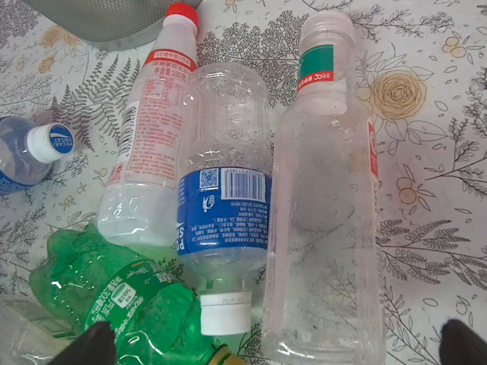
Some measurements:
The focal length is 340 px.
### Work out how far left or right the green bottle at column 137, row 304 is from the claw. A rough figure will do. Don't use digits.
Left by eighty-one millimetres

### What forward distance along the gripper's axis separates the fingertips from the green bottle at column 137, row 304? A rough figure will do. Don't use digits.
Seventy-seven millimetres

